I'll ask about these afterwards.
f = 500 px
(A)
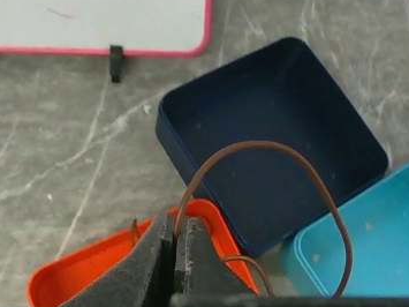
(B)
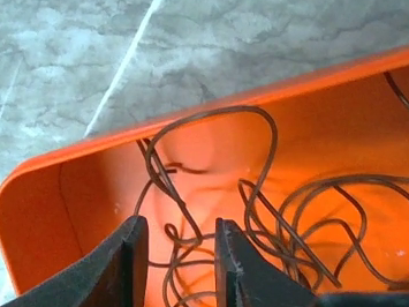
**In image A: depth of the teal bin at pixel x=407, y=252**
Close to 53.8 centimetres.

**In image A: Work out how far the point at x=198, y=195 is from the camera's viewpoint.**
Approximately 49.3 centimetres.

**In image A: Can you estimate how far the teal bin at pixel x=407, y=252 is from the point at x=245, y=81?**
It's about 25.8 centimetres.

